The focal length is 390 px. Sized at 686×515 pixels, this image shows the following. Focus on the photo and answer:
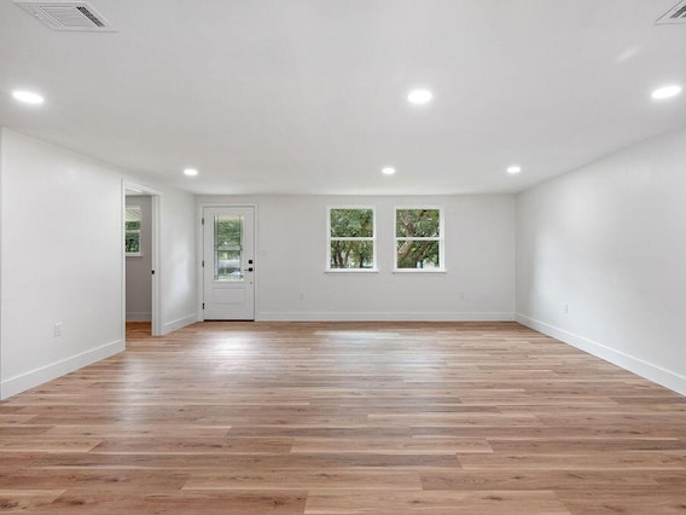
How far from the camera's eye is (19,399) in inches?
135

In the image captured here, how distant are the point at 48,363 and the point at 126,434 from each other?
196cm

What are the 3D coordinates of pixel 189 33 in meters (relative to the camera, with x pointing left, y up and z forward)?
(0.78, 1.14, 2.01)

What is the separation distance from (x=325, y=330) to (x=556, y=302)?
358cm

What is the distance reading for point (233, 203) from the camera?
7.37 metres

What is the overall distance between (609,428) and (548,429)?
1.44ft

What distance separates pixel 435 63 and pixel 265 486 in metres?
2.55

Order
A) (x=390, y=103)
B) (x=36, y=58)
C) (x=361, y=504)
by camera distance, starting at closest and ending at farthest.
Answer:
1. (x=361, y=504)
2. (x=36, y=58)
3. (x=390, y=103)

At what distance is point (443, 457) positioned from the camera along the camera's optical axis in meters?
2.30

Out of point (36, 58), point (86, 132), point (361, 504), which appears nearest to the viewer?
point (361, 504)

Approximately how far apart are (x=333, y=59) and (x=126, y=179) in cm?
413

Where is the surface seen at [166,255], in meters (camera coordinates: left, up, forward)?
(2.79, 0.03, 6.25)

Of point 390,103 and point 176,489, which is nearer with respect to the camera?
point 176,489

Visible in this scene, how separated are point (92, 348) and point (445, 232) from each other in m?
5.75

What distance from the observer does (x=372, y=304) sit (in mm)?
7351

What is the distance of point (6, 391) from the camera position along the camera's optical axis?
3.49m

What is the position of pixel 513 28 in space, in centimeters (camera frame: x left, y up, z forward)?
(-86, 115, 192)

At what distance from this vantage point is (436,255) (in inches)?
293

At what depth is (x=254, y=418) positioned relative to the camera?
292 cm

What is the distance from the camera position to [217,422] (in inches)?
113

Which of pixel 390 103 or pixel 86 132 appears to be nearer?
pixel 390 103

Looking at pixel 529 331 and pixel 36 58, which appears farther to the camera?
pixel 529 331

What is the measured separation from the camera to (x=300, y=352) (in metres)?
4.95
